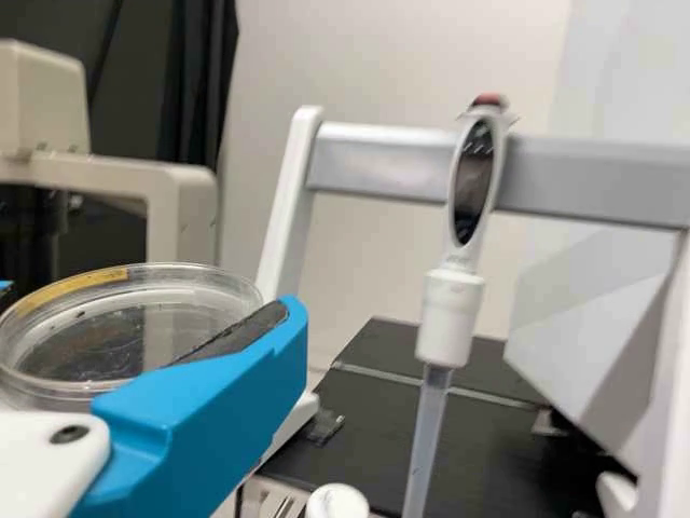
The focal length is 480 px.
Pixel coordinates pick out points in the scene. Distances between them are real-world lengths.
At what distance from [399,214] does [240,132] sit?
387 mm

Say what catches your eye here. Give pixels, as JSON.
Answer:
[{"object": "petri dish", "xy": [129, 334]}]

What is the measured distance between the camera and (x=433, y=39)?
2.921 ft

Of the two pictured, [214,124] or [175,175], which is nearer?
[175,175]

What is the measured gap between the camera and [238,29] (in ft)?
3.30

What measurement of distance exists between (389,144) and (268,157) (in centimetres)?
74.8

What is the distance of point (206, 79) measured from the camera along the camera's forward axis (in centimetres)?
100.8

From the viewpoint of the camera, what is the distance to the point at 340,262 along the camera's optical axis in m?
0.97

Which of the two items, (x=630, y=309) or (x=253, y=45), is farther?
(x=253, y=45)

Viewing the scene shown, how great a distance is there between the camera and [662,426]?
0.26 meters

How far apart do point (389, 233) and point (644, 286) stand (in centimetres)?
63.3

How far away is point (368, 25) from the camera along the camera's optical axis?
921mm

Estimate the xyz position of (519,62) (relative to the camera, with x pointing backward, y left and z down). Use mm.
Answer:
(-856, -304, -343)

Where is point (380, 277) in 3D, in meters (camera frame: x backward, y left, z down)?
(-0.955, -0.068, 0.039)

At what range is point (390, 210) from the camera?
0.94 m

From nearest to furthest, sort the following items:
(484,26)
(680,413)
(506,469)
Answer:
(680,413) → (506,469) → (484,26)

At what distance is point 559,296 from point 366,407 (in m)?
0.21

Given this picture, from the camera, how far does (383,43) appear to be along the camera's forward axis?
0.92 meters
